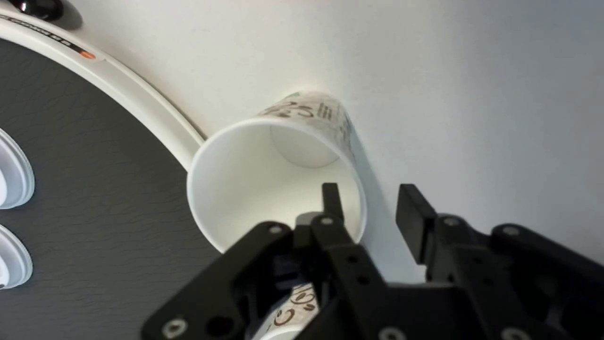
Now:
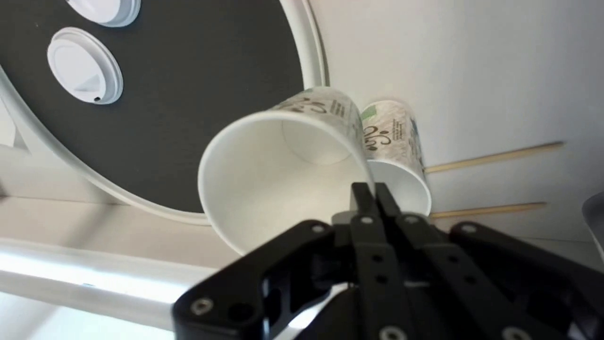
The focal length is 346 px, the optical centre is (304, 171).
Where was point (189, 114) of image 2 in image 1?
[112, 283]
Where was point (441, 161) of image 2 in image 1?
hidden
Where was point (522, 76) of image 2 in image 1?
[463, 192]
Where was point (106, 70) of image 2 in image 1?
[8, 254]
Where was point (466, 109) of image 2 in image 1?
hidden
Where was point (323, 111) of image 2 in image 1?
moved
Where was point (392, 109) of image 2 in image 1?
hidden
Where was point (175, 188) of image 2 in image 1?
out of view
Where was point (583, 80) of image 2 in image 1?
[529, 187]
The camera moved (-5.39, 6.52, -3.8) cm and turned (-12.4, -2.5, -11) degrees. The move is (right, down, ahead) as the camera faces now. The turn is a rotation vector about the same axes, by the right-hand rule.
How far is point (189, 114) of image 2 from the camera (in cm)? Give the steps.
Same point in image 1: (112, 283)
Lens distortion: small
Without the rotation = (112, 283) rotated by (12.4, 2.5, 11) degrees = (127, 169)
Parallax in x = 127 - 189 = -62 px
Pixels from centre = 127 - 304 = -177 px
Depth = (focal length × move right - pixels from centre × move ahead) / parallax = (346 × (-5.39) - (-177) × (-3.8)) / (-62) = (-1864.94 - 672.6) / (-62) = -2537.54 / (-62) = 40.9 cm
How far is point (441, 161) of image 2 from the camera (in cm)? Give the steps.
Same point in image 1: hidden, so can't triangulate
Estimated depth ≈ 36.9 cm
